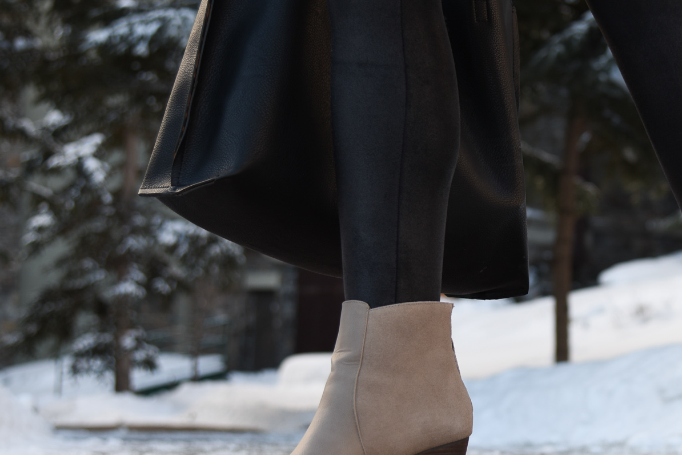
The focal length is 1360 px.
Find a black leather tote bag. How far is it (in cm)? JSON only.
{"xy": [284, 100], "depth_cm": 137.5}
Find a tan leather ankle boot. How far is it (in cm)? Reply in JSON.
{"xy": [375, 419], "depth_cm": 127.9}
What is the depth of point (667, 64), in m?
1.35
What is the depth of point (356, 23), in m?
1.34
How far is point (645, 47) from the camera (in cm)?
135.2
